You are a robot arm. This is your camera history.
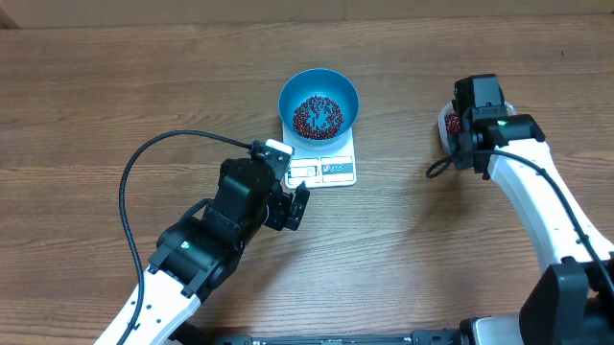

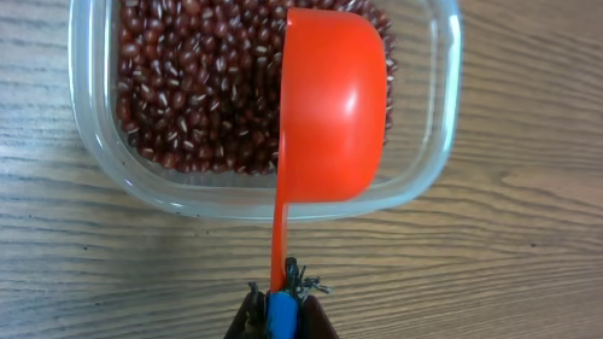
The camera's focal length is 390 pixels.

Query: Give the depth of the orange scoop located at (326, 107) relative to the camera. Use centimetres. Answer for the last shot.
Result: 10.1 cm
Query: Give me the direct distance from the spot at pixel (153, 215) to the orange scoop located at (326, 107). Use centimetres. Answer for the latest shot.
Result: 13.4 cm
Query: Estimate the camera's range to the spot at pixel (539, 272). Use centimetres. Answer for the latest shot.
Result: 34.7 cm
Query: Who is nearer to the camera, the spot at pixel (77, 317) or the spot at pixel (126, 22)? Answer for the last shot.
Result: The spot at pixel (126, 22)
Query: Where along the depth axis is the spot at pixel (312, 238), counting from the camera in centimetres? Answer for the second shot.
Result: 24.2 cm
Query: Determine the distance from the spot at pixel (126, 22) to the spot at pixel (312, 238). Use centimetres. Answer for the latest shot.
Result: 15.5 cm
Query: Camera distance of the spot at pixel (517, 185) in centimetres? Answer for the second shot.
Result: 32.3 cm
